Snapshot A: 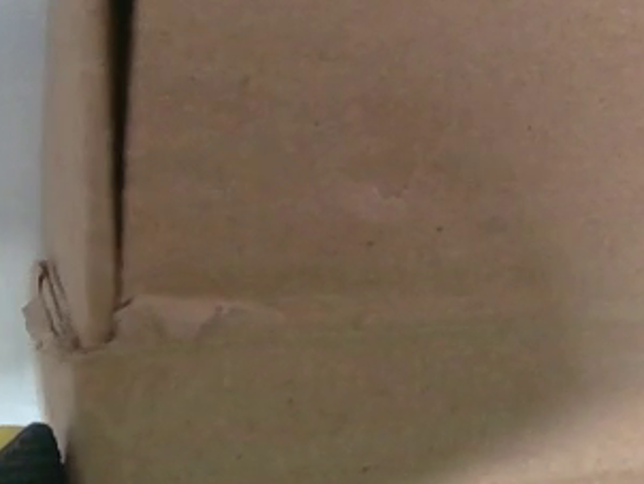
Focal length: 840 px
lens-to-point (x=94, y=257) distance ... 10.5 centimeters
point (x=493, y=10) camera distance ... 12.1 centimeters
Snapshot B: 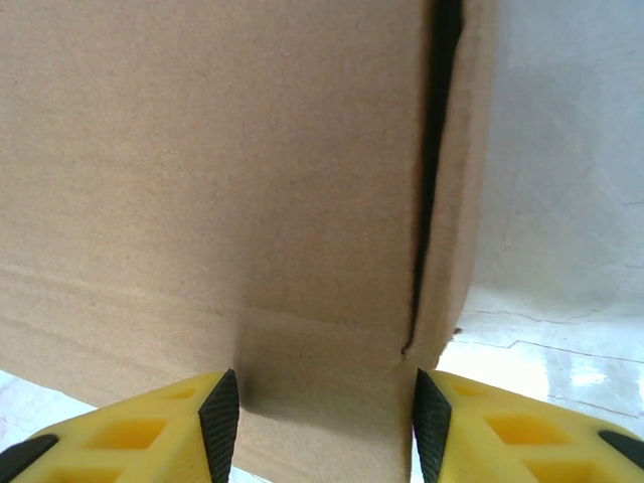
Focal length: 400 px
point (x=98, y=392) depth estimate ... 13.5 centimeters
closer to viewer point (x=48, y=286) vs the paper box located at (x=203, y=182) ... the paper box located at (x=203, y=182)
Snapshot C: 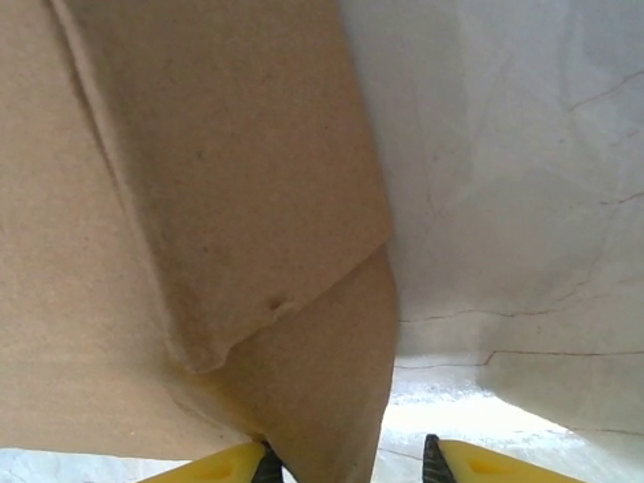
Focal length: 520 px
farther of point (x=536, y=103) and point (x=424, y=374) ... point (x=424, y=374)
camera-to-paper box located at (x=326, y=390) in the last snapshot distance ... 8.4 centimeters
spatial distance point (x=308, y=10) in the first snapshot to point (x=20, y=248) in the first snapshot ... 6.1 centimeters
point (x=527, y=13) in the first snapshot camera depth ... 12.4 centimeters
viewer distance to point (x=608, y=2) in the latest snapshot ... 7.1 centimeters
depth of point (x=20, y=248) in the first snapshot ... 13.6 centimeters
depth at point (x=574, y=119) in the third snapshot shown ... 7.8 centimeters
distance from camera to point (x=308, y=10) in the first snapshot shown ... 11.2 centimeters
